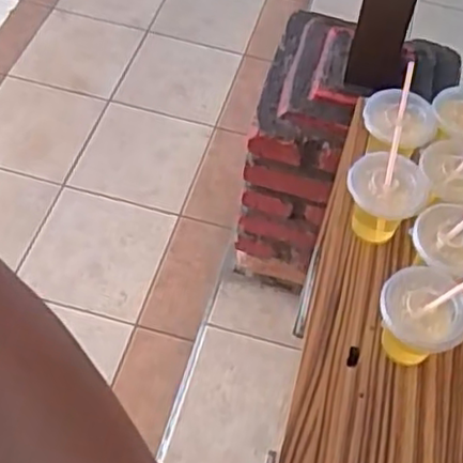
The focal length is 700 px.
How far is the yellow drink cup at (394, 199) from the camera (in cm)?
84.9
